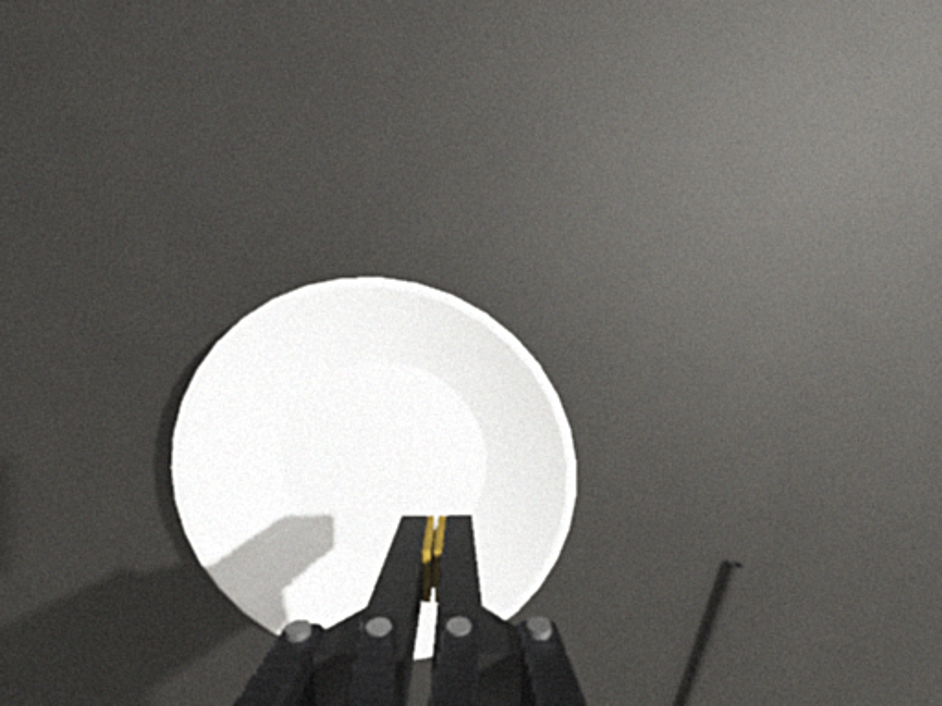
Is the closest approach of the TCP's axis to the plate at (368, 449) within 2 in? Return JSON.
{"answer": true}

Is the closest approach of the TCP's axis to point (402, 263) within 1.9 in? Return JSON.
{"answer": false}

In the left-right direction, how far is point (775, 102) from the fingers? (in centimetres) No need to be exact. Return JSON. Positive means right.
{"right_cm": 13}

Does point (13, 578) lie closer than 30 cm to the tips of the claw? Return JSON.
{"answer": true}

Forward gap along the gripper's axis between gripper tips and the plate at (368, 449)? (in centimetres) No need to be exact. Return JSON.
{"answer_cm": 7}

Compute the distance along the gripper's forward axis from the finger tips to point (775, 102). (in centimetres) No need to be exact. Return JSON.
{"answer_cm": 7}

